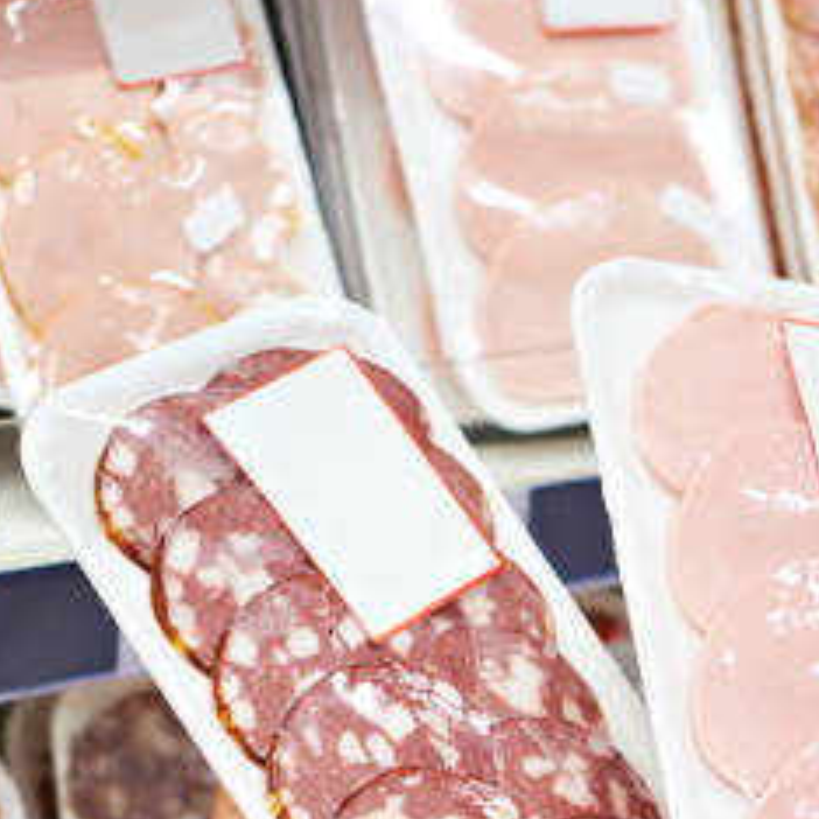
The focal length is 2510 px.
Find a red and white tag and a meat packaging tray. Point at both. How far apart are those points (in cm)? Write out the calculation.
Red and white tag: at (355, 491), depth: about 65.0 cm
Meat packaging tray: at (190, 691), depth: about 63.7 cm
Gap in the image plane: about 6.6 cm
Depth gap = 65.0 - 63.7 = 1.3 cm
Distance = sqrt(gap in the image plane^2 + depth gap^2) = sqrt(6.6^2 + 1.3^2) = 6.7 cm
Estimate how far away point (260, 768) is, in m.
0.63
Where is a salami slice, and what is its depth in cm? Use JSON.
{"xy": [369, 740], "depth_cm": 63.4}
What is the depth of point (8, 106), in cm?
73.5
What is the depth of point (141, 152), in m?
0.74
